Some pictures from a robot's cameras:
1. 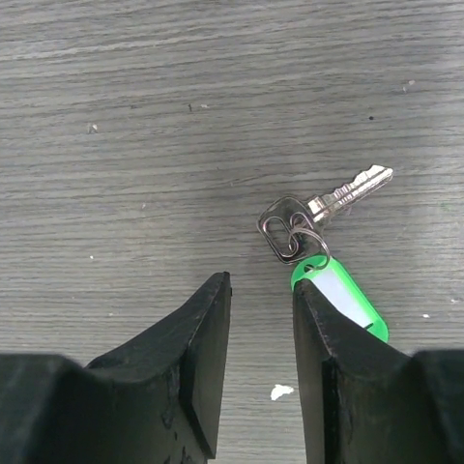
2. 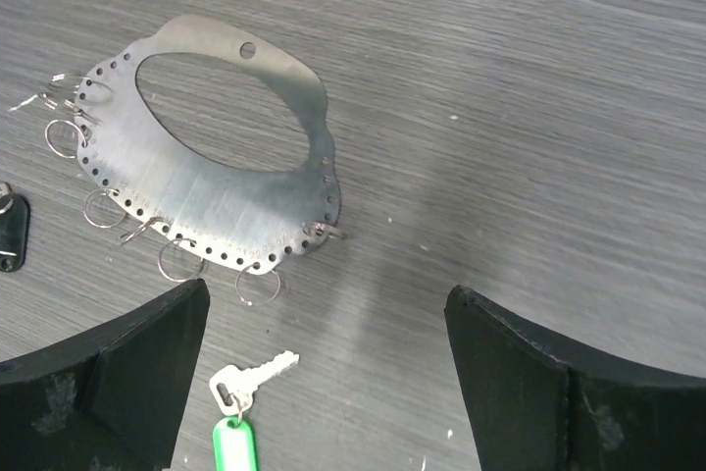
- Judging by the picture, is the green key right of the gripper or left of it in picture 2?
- left
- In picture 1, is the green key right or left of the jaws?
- right
